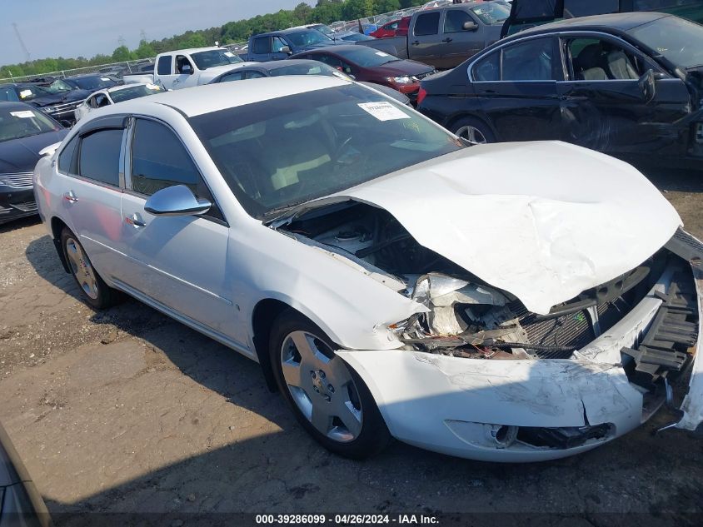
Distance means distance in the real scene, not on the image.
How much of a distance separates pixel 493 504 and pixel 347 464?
2.38ft

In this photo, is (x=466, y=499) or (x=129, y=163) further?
(x=129, y=163)

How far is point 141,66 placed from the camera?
105 feet

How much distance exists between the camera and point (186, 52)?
657 inches

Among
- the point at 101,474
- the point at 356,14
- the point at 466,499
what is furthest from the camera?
the point at 356,14

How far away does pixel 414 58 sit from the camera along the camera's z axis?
15774 mm

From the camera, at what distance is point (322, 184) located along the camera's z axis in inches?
141

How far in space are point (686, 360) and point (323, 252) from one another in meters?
1.65

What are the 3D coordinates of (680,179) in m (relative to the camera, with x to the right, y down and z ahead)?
(3.23, -0.83, 6.21)

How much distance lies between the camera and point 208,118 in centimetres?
378

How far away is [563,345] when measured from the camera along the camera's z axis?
280 cm

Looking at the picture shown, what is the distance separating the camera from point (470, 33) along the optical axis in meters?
14.7

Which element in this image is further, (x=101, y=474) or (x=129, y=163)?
(x=129, y=163)

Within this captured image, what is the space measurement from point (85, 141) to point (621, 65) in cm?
488

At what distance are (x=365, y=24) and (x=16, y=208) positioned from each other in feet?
94.4

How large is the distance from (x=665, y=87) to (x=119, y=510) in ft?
17.7

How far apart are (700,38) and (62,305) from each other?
6.48m

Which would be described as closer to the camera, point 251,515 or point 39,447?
point 251,515

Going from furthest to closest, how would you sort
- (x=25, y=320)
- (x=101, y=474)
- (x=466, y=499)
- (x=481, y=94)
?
1. (x=481, y=94)
2. (x=25, y=320)
3. (x=101, y=474)
4. (x=466, y=499)

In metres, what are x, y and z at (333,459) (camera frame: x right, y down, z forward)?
(-0.09, 0.96, 3.09)

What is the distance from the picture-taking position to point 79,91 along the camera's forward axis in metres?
19.1

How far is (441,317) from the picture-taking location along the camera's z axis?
2.79 metres

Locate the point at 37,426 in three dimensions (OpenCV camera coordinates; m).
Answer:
(-1.92, 1.00, 3.87)
